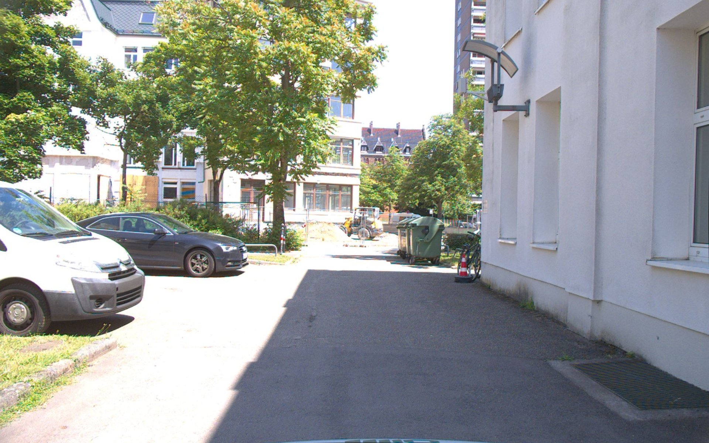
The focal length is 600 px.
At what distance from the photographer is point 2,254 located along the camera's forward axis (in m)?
6.87

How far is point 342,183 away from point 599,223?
4926cm

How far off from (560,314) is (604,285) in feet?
5.14

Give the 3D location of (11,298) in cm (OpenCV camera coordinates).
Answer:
(-402, 88, 688)

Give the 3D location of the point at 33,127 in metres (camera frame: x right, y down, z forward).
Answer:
(-11.45, -3.01, 20.86)

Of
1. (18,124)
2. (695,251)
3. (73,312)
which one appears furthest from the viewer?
(18,124)

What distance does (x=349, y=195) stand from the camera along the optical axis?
56627 mm

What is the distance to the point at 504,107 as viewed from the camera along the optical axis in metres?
10.2

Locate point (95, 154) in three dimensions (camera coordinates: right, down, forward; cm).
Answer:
(-2298, -523, 5163)

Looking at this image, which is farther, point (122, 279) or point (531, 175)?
point (531, 175)

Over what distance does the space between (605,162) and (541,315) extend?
2.69m

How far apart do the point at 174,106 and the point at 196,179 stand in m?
32.5

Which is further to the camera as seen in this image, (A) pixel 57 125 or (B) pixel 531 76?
(A) pixel 57 125

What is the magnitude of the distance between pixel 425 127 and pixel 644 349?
61.5 m

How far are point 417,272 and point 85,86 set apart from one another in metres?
14.3

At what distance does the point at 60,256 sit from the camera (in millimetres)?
6998

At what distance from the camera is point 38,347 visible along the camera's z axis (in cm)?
597

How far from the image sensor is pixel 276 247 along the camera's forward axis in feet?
80.5

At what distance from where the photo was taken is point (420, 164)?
216ft

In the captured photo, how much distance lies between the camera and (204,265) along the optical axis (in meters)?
13.4

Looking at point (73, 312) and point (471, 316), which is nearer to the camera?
point (73, 312)

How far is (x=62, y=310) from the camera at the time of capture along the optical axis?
6863mm

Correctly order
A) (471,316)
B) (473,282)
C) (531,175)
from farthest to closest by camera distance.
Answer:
(473,282)
(531,175)
(471,316)
